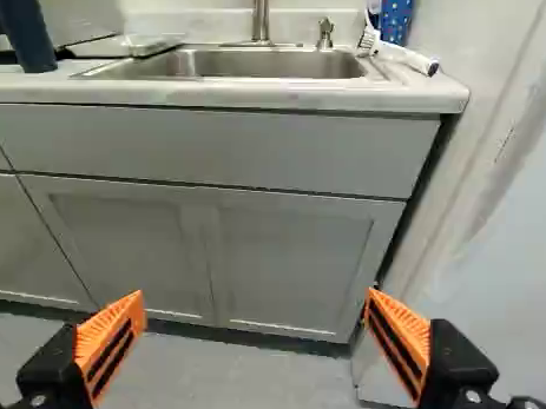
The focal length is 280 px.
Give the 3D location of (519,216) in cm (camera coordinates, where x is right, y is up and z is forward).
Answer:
(35.9, -1.9, 43.5)

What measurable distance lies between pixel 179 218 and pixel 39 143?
1.111 ft

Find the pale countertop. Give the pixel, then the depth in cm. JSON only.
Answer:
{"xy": [429, 90], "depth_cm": 49.3}

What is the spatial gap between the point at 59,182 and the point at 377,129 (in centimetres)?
70.9

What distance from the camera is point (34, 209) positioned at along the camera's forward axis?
70.6cm

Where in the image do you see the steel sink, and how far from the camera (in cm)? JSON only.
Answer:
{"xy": [254, 65], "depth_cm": 92.0}

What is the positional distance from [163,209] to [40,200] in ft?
1.108

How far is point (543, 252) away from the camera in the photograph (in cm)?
46.9

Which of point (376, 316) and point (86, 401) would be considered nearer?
point (86, 401)

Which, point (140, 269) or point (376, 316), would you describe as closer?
point (376, 316)

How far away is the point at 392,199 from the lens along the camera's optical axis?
0.603 meters

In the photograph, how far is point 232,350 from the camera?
3.064 feet

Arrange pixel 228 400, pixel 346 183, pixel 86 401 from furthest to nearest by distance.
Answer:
pixel 228 400
pixel 346 183
pixel 86 401

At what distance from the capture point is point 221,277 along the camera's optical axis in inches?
31.15

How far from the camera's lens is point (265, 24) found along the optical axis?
35.20 inches

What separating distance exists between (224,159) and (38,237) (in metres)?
0.648

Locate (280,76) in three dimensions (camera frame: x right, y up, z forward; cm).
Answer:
(1.7, 39.1, 92.1)

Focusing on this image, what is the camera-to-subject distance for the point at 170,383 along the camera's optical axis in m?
0.829

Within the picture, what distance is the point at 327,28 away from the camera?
902 millimetres
